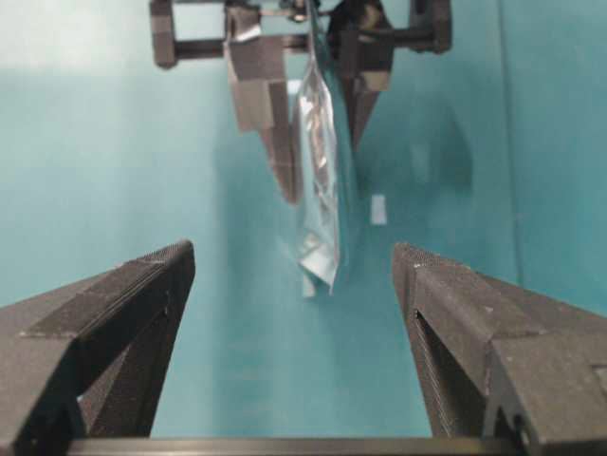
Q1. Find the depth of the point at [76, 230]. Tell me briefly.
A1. Roughly 377 mm from the viewpoint.

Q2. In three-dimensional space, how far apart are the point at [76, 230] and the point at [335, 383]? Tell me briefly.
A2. The distance is about 183 mm.

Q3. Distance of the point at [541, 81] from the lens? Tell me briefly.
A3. The point at [541, 81] sits about 412 mm away.

